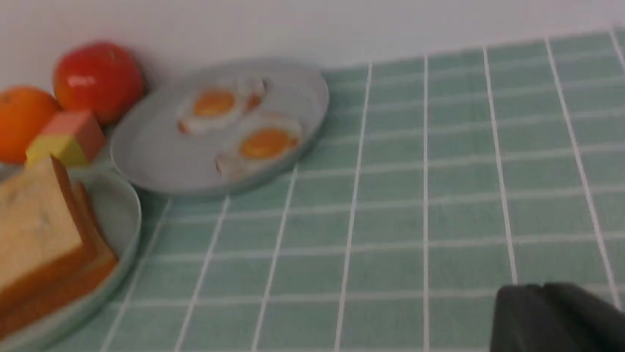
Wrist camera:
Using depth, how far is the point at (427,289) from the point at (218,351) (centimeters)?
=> 12.6 cm
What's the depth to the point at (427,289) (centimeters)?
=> 39.3 cm
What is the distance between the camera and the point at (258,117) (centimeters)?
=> 56.5 cm
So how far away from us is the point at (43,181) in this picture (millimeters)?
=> 476 mm
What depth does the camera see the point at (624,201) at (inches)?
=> 16.4 in
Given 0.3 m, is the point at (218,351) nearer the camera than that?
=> no
